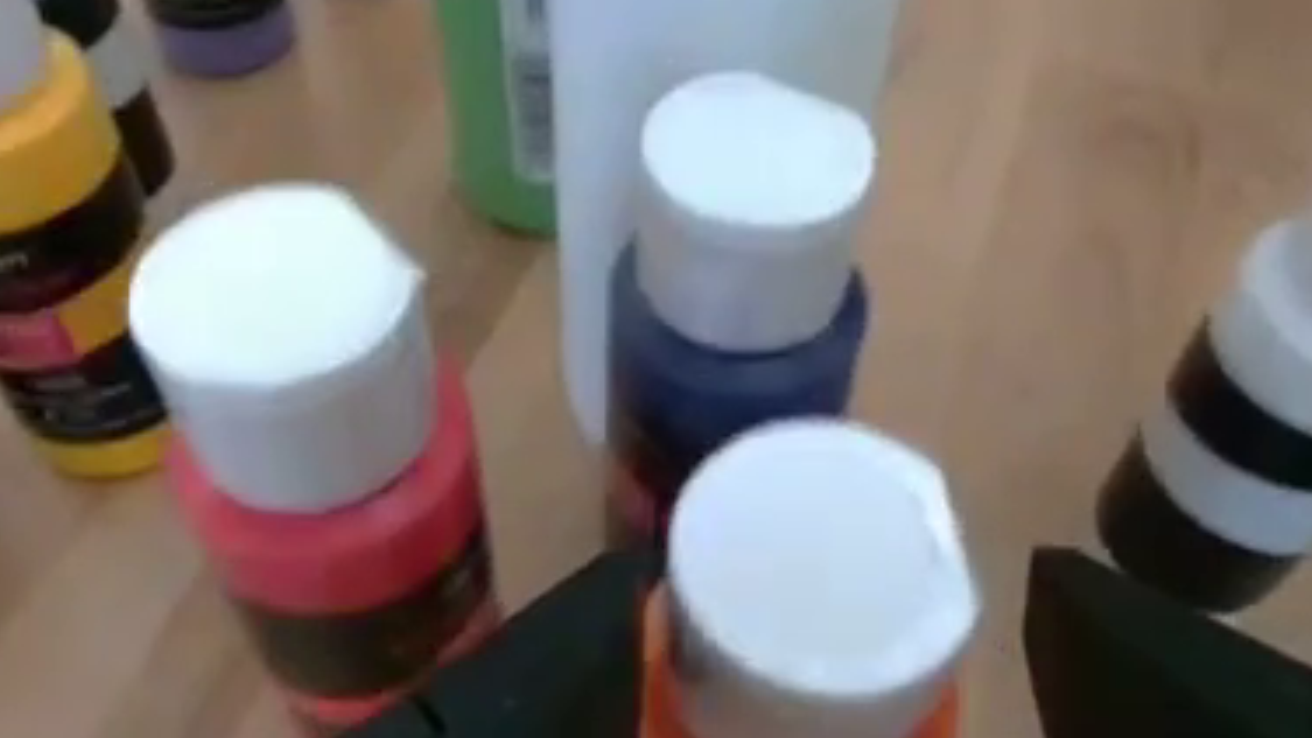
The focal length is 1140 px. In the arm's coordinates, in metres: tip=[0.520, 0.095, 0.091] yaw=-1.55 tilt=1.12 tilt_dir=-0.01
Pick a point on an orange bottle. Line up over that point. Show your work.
Orange bottle: at (799, 683)
Spot straight below the gripper: (832, 600)
Gap right in the image ≈ -0.004 m
Gap up in the image ≈ -0.017 m
Image right, in the arm's axes = (cos(yaw), sin(yaw)) = (cos(-1.55), sin(-1.55)) = (0.021, -1.000)
Image up, in the arm's axes = (-sin(yaw), cos(yaw)) = (1.000, 0.021)
Move = gap right · image right + gap up · image up = -0.004 · (0.021, -1.000) + (-0.017) · (1.000, 0.021) = (-0.017, 0.004) m
New position = tip + move = (0.520, 0.095) + (-0.017, 0.004) = (0.503, 0.099) m
Length of the move = √((-0.017)² + 0.004²) = 0.017 m
Lined up to begin with (within 0.02 m)? 0.017 < 0.02, so yes
